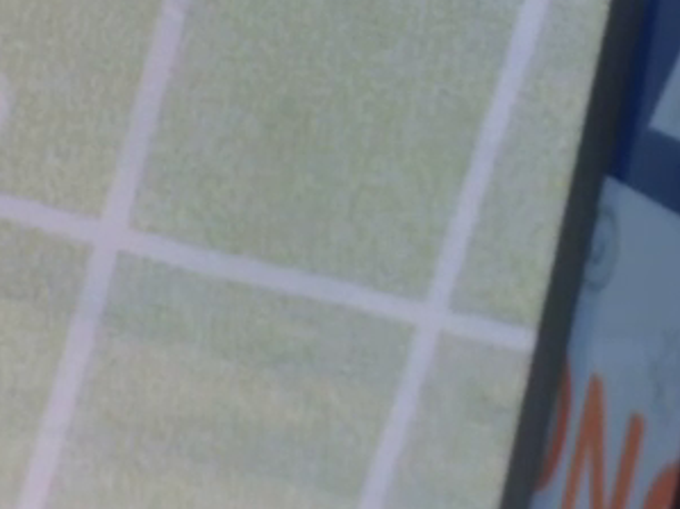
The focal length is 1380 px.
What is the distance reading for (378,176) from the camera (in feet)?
0.522

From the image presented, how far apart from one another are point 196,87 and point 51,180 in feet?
0.062

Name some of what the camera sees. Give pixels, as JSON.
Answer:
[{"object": "glasses case", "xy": [656, 355]}]

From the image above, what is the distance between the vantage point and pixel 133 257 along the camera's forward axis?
0.155 meters

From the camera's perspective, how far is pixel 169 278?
157 millimetres

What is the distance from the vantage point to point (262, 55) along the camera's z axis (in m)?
0.153

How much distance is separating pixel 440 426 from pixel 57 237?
0.051 meters

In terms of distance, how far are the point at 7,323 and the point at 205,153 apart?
2.9cm

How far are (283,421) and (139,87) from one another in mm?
43

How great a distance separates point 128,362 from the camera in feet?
0.520

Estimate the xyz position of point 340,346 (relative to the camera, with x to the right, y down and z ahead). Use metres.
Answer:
(0.000, 0.011, 0.163)

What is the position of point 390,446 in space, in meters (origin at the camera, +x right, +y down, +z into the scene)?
(0.006, 0.023, 0.168)

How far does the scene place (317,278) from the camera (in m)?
0.161

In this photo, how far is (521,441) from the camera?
17.0 cm

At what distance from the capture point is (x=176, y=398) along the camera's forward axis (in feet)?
0.527
